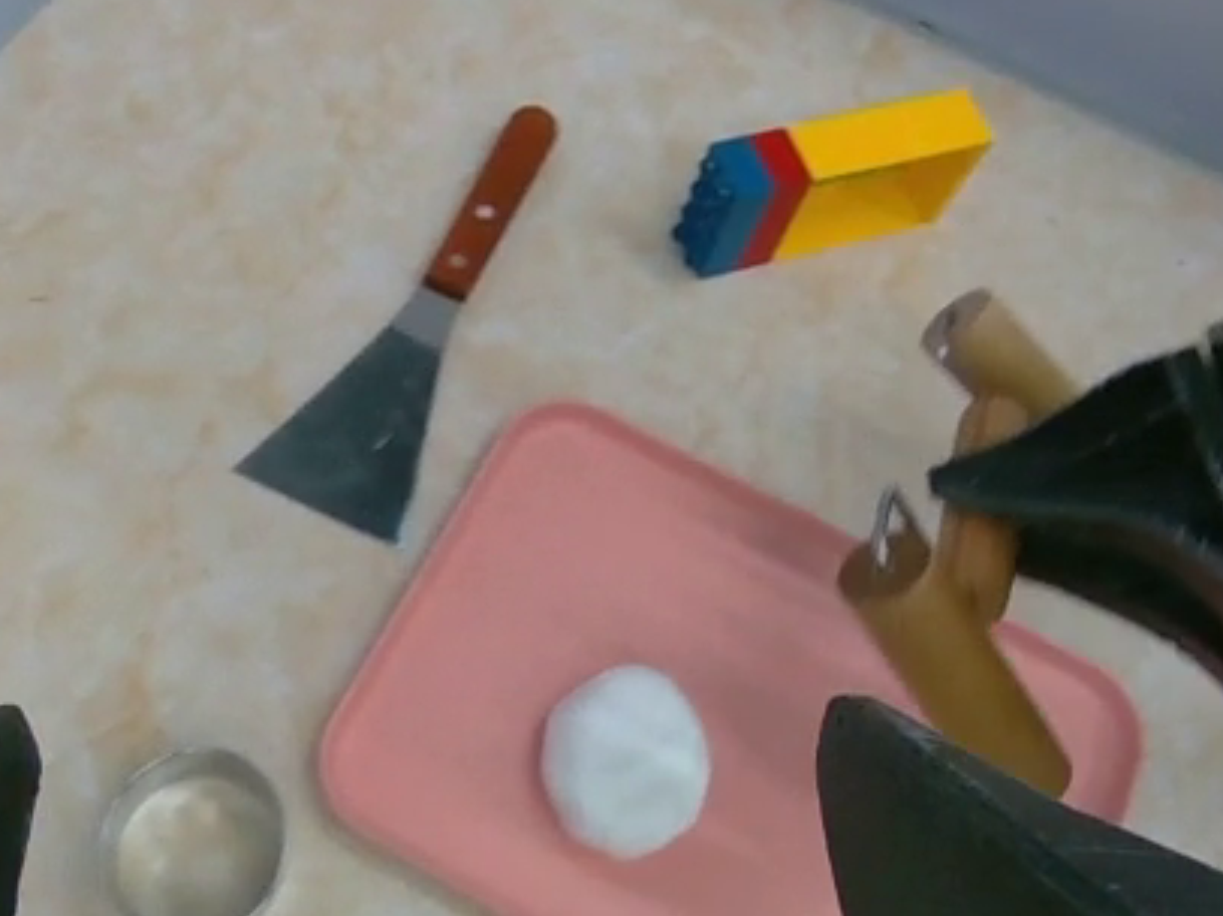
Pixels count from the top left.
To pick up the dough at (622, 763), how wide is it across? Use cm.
Roughly 6.5 cm
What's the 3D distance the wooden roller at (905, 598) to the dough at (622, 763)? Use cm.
Roughly 16.0 cm
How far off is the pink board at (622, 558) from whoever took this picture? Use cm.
Roughly 57.2 cm
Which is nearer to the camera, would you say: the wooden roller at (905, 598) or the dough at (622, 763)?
The wooden roller
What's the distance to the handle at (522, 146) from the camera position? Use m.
Roughly 0.637 m
